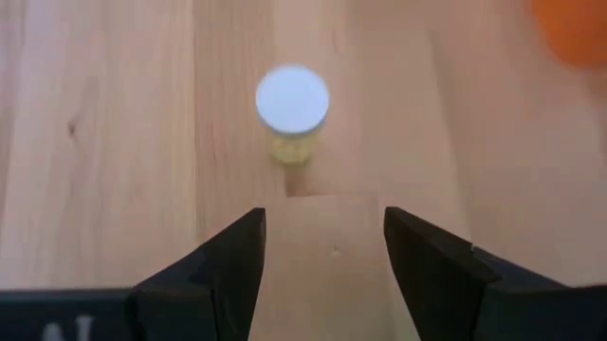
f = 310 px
Q1. How far are the fingers' ends from the white cap? Report lengths in cm. Reply in plain English.
A1. roughly 5.1 centimeters

Q2. how far the orange bin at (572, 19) from gripper fingers
Report lengths in cm. Reply in plain English.
A2. Around 18.5 centimeters, I'd say.

